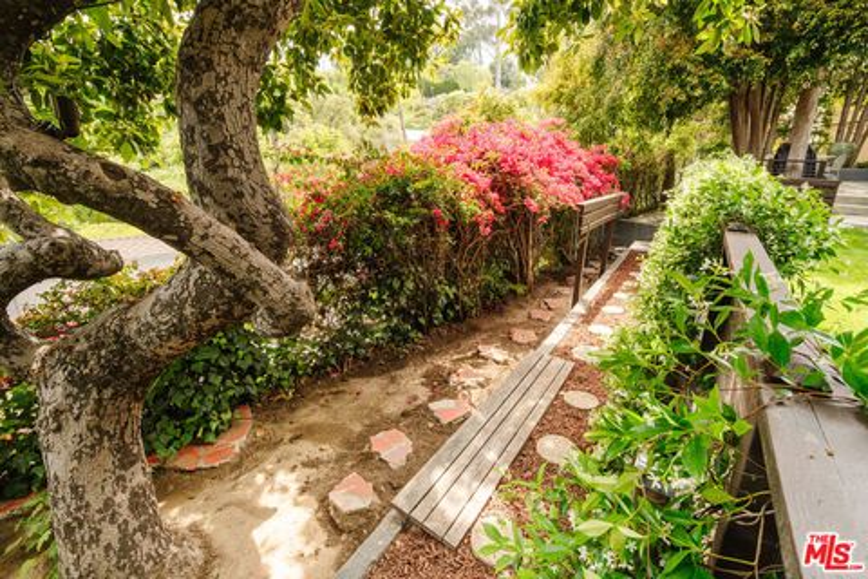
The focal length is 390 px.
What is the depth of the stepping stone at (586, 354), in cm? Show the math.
Edges: (570, 351), (598, 355)
Actual size ≈ 30.6 cm
Apparent size = √((598 − 570)² + (355 − 351)²) = 28 px
Depth = focal length × actual size / apparent size = 390 × 30.6 / 28 = 426.2 cm
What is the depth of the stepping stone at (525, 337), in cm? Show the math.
Edges: (509, 334), (538, 338)
Actual size ≈ 38.7 cm
Apparent size = √((538 − 509)² + (338 − 334)²) = 29 px
Depth = focal length × actual size / apparent size = 390 × 38.7 / 29 = 520.4 cm
